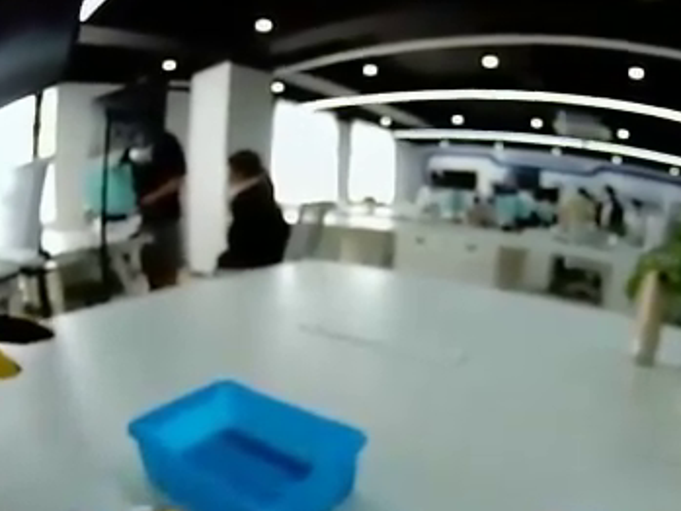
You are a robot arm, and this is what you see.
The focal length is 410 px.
Q1. Give me the range from the camera to the surface at column 315, row 178.
[A] 3.10 m
[B] 5.39 m
[C] 1.79 m
[D] 1.03 m
A1. B

Q2. Give me the range from the camera to the surface at column 237, row 182.
[A] 3.36 m
[B] 1.20 m
[C] 2.01 m
A2. C

Q3. Give me the range from the camera to the surface at column 566, row 139.
[A] 2.43 m
[B] 4.69 m
A3. B

Q4. Give me the range from the camera to the surface at column 311, row 119.
[A] 1.15 m
[B] 2.45 m
[C] 5.22 m
A4. C

Q5. Give me the range from the camera to the surface at column 545, row 416.
[A] 0.88 m
[B] 0.21 m
[C] 0.10 m
[D] 0.43 m
A5. D

